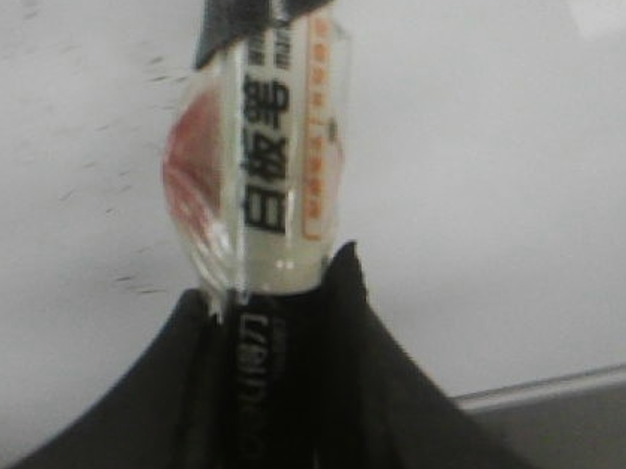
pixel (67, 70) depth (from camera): 231mm
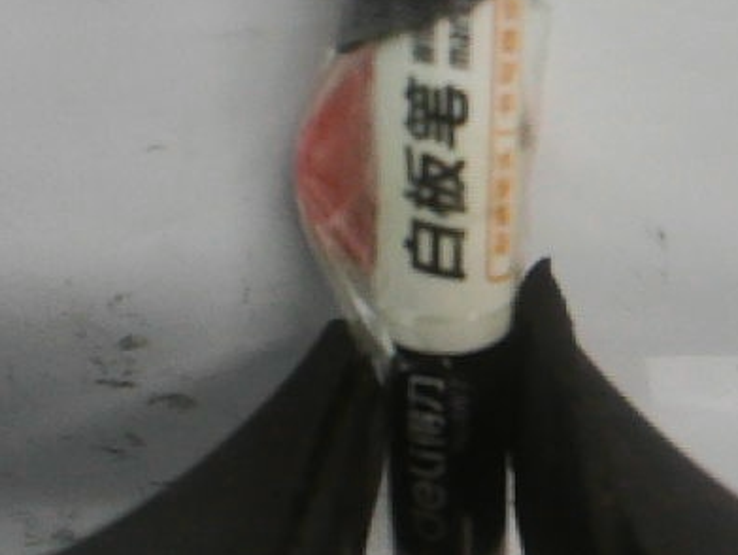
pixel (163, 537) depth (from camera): 75mm
